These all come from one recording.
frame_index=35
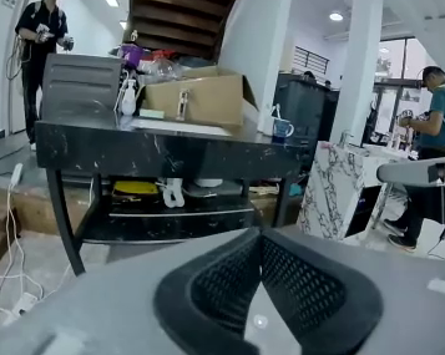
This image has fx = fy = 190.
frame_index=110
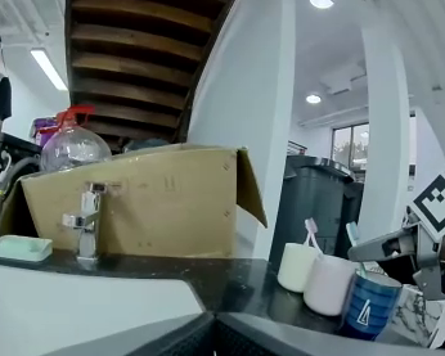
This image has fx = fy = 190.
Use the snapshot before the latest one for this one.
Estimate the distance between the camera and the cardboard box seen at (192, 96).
1.00 m.

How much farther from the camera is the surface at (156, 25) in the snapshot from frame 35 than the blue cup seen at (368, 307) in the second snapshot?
1.87 m.

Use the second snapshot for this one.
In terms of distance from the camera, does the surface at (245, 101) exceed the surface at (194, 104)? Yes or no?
No.

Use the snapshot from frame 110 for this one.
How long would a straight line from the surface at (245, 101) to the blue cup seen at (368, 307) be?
1.18 m.

